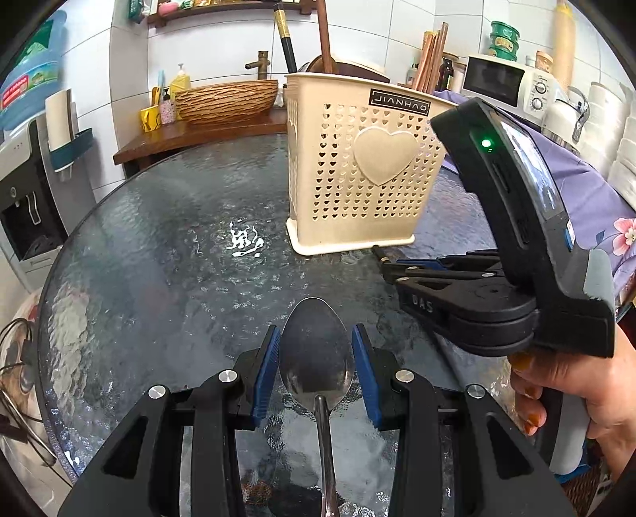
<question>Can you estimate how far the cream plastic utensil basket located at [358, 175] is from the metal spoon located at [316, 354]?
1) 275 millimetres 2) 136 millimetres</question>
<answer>2)</answer>
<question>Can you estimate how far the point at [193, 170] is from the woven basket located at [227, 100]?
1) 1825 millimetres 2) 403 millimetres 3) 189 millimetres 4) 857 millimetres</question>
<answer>2)</answer>
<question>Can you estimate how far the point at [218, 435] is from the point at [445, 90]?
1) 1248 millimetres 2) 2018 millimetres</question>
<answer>1)</answer>
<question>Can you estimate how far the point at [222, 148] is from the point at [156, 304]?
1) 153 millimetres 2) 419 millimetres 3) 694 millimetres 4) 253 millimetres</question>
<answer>2)</answer>
